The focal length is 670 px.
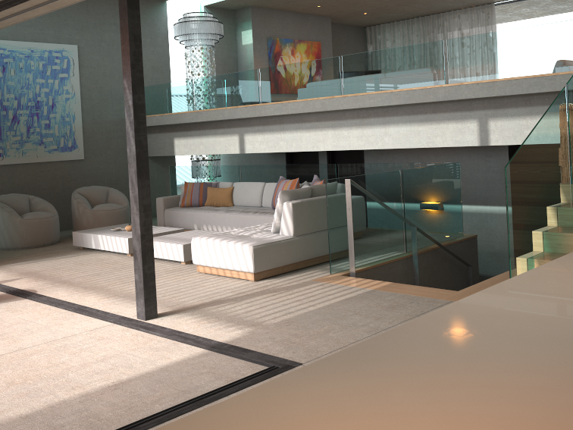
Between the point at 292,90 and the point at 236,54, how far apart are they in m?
5.04

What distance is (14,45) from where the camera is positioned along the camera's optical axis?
36.3 feet

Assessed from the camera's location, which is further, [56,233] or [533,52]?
[56,233]

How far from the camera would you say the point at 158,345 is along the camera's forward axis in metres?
5.01

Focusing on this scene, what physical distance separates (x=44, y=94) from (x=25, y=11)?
4624 mm

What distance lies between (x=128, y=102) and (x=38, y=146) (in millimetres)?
6704

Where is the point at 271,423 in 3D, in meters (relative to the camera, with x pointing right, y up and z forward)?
(-0.03, -0.39, 1.33)

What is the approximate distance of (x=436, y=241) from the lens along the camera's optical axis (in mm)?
8007

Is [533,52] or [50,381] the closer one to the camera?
[50,381]

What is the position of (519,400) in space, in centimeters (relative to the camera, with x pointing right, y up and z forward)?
(46, -36, 136)

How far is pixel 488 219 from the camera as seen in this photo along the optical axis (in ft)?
32.6

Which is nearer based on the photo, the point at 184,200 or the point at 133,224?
the point at 133,224

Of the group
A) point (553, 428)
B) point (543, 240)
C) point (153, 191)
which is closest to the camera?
point (553, 428)

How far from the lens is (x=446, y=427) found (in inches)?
49.7

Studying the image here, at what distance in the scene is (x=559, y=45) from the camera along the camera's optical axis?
7136 millimetres

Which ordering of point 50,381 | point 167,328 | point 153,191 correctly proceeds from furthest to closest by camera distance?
point 153,191 > point 167,328 > point 50,381

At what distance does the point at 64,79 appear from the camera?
11736mm

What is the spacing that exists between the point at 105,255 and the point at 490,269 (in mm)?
5534

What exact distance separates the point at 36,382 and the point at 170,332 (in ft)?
3.63

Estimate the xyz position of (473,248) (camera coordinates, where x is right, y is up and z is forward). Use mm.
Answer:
(2469, -435, 8887)

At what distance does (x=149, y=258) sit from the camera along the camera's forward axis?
5619 millimetres

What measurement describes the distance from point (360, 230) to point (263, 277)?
3.94 ft

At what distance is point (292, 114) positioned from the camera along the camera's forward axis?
392 inches
